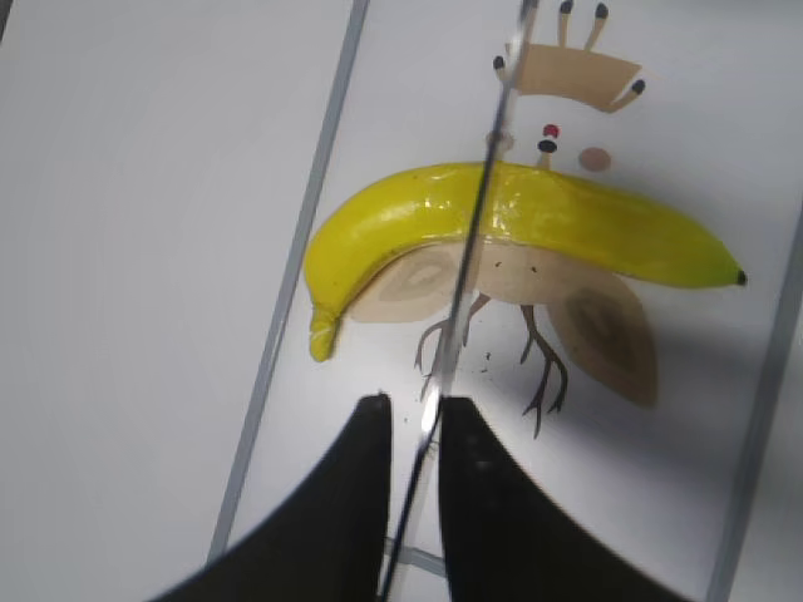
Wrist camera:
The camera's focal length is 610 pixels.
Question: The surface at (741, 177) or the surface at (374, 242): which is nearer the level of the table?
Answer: The surface at (741, 177).

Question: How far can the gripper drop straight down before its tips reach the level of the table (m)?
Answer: 0.166 m.

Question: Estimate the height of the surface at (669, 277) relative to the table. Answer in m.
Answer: 0.026 m.

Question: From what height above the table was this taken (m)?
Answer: 0.284 m.

